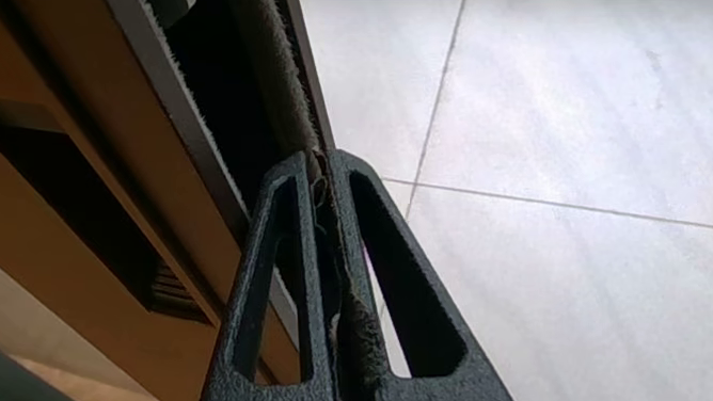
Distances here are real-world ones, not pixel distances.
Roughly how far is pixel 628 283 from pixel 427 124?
0.52m

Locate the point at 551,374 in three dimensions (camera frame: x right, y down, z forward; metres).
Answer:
(0.337, 0.308, 1.272)

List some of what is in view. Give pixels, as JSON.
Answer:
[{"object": "brush seal", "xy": [256, 26]}]

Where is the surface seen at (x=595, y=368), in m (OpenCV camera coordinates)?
(0.410, 0.294, 1.270)

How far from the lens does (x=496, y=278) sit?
1.37m

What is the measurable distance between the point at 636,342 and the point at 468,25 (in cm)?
81.8

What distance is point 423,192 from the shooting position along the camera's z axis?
1479mm

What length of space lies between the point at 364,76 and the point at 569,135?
0.48 meters

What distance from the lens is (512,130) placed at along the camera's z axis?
60.42 inches

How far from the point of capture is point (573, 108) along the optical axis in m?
1.54

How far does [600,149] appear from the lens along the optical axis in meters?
1.48

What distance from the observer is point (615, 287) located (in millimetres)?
1340

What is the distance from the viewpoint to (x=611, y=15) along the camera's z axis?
1652mm

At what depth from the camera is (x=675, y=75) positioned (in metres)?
1.55

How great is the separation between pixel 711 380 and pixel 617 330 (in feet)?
0.52
